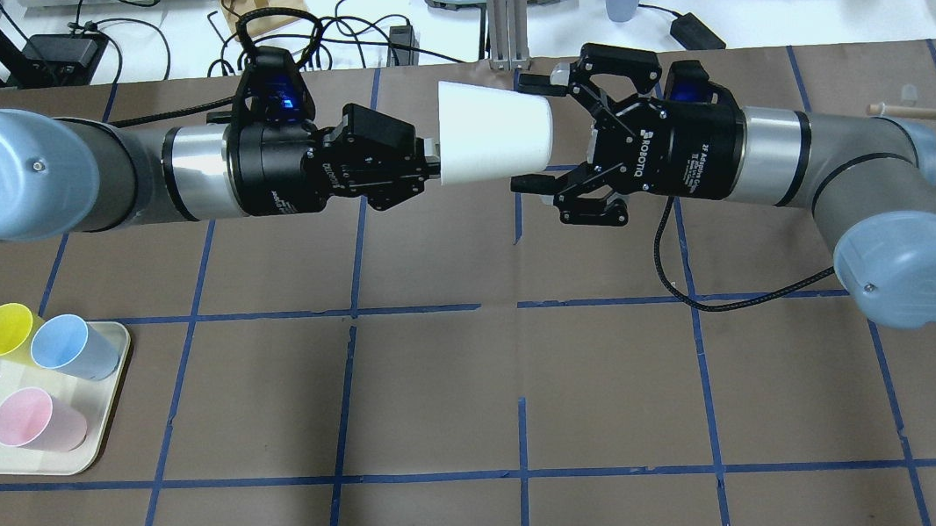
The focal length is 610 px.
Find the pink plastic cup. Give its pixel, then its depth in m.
(31, 416), 0.811 m
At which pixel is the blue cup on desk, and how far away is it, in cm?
(620, 10), 118.8 cm
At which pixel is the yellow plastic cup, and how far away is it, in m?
(5, 331), 0.855 m
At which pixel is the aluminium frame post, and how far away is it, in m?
(507, 18), 0.970 m
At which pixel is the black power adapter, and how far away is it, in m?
(686, 28), 1.168 m
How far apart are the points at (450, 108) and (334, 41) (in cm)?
89.3
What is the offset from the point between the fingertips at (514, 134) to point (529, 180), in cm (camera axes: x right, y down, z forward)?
1.2, 3.1, 2.7
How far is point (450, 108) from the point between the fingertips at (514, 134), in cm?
7.4
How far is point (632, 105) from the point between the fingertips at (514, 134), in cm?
9.6
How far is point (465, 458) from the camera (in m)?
0.797
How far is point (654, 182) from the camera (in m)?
0.489
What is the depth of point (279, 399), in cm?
84.2
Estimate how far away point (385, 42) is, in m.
1.208
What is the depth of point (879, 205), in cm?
40.1
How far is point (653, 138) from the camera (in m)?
0.482
